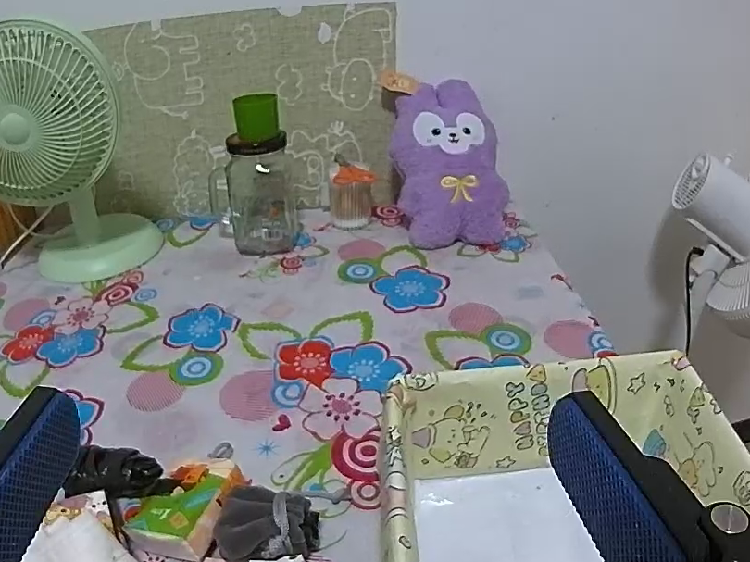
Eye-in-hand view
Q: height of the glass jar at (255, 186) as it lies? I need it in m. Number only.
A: 0.131
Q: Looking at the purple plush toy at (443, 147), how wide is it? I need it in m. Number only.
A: 0.117
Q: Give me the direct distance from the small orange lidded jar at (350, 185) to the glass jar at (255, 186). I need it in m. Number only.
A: 0.123
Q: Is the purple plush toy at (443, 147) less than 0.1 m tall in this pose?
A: no
